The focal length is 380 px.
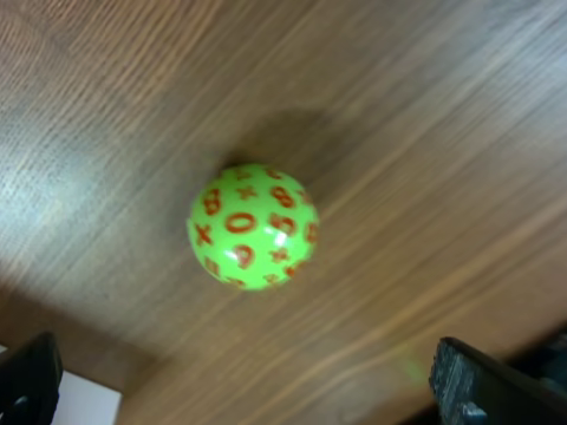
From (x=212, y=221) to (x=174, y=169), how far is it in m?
0.06

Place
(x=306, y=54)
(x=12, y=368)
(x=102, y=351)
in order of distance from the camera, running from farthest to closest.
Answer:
(x=102, y=351) > (x=306, y=54) > (x=12, y=368)

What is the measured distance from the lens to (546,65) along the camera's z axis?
0.21 meters

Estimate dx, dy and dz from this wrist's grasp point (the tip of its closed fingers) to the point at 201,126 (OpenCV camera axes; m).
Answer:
(-0.037, -0.081, 0.112)

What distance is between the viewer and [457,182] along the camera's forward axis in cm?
24.3

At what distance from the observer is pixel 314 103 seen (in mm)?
208

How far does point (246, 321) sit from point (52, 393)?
0.20 meters

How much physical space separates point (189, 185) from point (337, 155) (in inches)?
3.46

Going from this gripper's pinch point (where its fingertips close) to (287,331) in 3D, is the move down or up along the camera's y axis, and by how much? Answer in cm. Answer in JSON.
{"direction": "down", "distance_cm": 5.6}

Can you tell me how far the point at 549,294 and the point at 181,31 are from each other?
0.32m

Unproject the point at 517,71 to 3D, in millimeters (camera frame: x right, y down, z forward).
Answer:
(124, -75, 213)

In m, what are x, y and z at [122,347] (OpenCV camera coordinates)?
(-0.124, 0.104, 0.284)

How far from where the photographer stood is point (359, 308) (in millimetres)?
289

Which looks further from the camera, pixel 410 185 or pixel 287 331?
pixel 287 331

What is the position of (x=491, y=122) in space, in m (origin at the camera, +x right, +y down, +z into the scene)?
(0.118, -0.051, 0.226)

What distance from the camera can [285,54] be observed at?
0.634 ft

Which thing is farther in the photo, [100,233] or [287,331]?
[287,331]

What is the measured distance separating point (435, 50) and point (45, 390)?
21.6 cm

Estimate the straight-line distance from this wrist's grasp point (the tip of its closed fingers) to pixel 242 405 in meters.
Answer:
0.28

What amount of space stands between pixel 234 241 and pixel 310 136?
0.08 meters

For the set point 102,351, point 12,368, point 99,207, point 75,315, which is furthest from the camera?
point 102,351

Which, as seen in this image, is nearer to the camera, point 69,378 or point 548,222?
point 548,222

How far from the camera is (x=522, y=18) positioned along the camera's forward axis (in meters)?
0.20

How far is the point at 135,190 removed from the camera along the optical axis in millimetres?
220

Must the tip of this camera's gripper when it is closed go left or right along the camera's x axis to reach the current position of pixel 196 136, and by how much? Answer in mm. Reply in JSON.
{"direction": "left", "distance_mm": 40}

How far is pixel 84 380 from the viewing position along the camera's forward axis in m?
0.30

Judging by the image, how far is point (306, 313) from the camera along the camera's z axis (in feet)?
0.94
